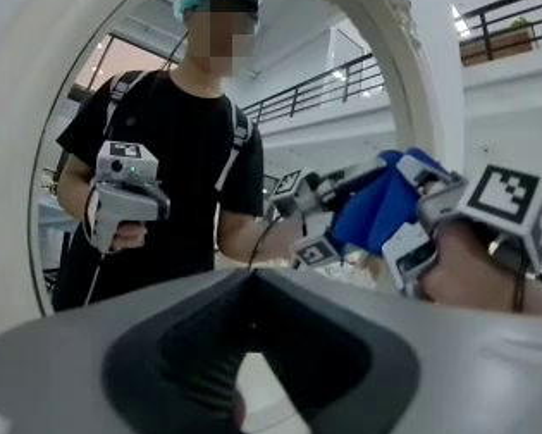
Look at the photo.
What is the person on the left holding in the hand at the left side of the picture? A grey hand-held gripper device
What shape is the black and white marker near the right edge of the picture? The marker is square.
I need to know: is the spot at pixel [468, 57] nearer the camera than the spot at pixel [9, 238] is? no
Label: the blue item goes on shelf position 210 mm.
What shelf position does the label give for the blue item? 210 mm
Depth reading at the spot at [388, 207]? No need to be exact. 31 cm
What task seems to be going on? People seem to be using hand-held grippers to handle a blue item.
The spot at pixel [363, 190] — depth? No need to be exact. 36 cm
